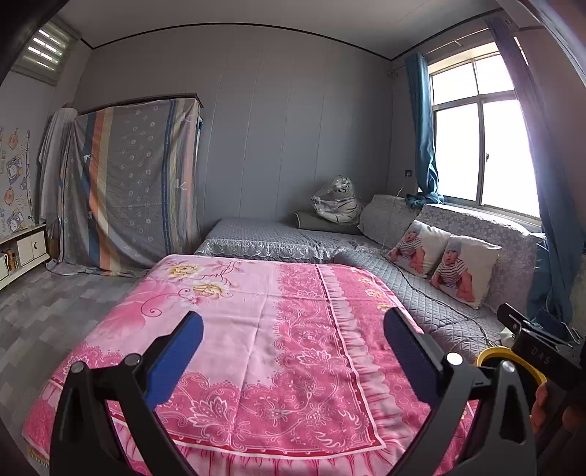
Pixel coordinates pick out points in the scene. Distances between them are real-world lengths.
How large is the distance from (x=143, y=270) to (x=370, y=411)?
2183 millimetres

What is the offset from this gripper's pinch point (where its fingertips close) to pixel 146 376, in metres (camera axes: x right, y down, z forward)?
(-0.053, 0.012, -0.072)

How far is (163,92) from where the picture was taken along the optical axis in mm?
1793

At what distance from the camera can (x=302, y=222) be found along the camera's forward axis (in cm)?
226.3

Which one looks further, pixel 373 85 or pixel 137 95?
pixel 373 85

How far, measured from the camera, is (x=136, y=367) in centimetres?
6.0

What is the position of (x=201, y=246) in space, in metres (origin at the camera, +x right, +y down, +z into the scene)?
(-0.621, -0.020, 1.444)

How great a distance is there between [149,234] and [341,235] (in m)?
1.799

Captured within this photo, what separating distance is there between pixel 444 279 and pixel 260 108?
2.361 metres

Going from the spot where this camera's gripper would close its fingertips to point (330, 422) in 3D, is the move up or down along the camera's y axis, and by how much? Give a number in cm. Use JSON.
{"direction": "down", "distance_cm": 19.0}

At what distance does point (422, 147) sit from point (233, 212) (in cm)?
206.8

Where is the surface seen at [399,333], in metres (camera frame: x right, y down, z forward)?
(0.051, 0.040, 0.094)

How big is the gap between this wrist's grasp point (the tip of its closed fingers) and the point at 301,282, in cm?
52.9

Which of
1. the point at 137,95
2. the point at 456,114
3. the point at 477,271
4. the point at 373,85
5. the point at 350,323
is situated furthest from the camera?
the point at 373,85

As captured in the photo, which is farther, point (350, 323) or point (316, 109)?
point (316, 109)

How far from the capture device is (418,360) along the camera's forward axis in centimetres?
7.4

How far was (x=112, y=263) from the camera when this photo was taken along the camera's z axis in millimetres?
1690

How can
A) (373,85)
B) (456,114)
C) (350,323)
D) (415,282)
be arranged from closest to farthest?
(350,323) → (415,282) → (456,114) → (373,85)

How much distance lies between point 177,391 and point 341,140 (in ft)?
8.904

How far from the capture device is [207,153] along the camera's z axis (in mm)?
2145

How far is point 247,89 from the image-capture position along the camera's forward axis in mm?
2018

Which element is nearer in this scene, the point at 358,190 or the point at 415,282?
the point at 415,282

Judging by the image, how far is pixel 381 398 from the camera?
262 mm

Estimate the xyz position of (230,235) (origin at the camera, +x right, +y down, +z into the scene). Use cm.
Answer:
(-47.3, -9.9, 163.9)

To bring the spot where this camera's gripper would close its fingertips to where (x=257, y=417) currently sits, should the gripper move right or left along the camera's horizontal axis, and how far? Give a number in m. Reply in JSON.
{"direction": "left", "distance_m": 0.046}

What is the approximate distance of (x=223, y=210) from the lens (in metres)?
2.356

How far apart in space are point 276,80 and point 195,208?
171.4 centimetres
